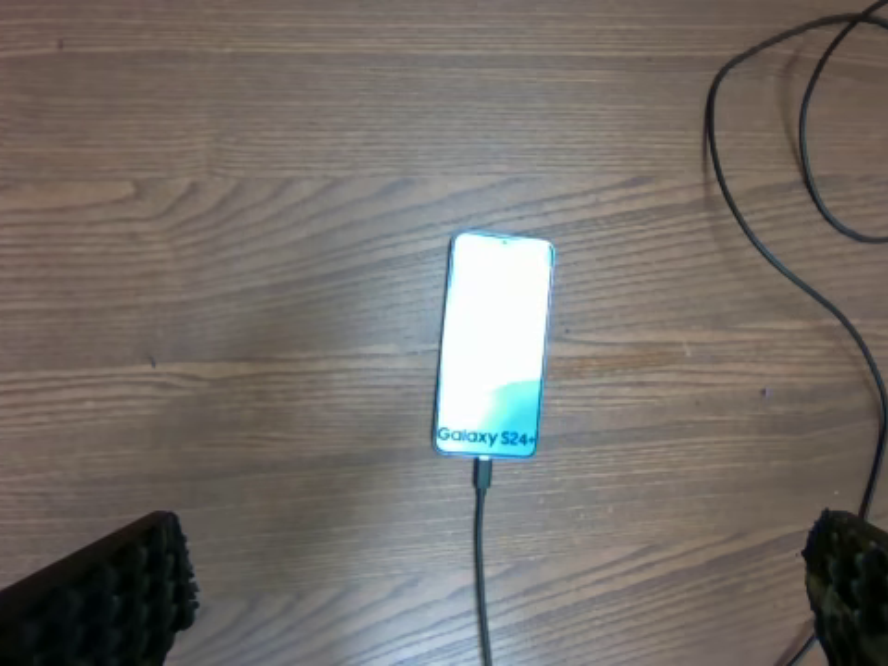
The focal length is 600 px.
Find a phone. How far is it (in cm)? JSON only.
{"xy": [500, 265], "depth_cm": 43.5}
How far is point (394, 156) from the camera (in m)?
0.432
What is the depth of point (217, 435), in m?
0.404
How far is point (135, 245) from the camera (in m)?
0.399
